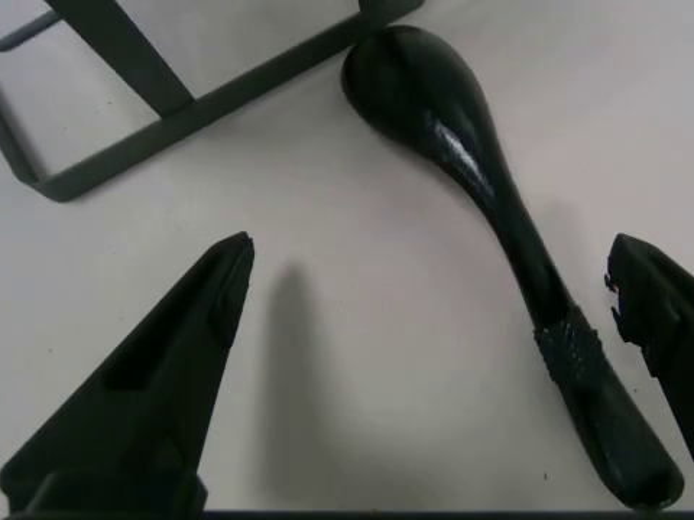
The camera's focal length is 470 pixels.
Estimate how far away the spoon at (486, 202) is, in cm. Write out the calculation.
True size: about 16.0 cm
Edges: (375, 35), (681, 493)
Size in the image = sqrt((681 - 375)^2 + (493 - 35)^2) = 551 px
Distance from the camera = focal length * true size / size in the image = 470 * 16.0 / 551 = 13.6 cm
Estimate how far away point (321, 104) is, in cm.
16.8
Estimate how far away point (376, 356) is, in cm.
14.2
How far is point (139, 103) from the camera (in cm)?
16.0
